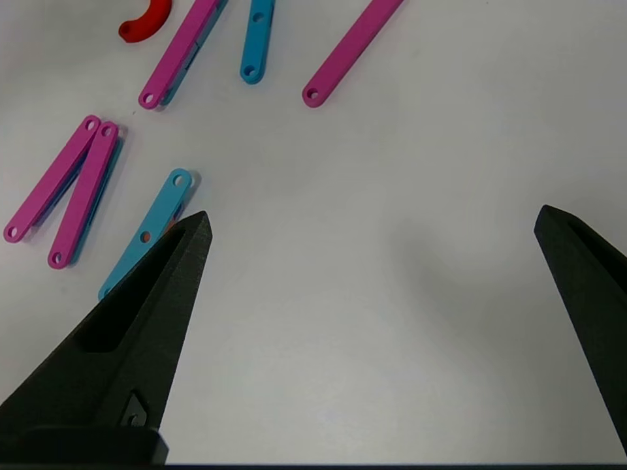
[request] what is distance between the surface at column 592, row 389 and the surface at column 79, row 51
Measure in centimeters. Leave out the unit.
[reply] 50.2
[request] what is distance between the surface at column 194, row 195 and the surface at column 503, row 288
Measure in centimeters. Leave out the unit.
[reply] 23.7
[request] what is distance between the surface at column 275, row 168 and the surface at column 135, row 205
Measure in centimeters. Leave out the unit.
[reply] 12.3
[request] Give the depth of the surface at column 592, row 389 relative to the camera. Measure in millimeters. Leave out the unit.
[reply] 228
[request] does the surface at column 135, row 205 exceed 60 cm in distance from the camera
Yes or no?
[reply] no
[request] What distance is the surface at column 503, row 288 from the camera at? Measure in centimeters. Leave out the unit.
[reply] 25.6
